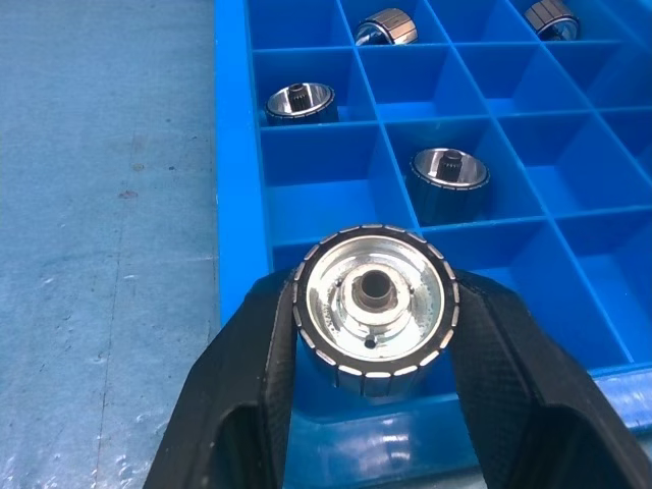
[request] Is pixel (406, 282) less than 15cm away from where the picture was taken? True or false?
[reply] True
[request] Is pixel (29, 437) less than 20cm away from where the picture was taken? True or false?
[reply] True
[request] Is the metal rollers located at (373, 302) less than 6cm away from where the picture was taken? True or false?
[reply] False
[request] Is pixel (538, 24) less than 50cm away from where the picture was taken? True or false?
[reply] True
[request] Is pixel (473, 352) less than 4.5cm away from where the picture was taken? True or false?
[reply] False
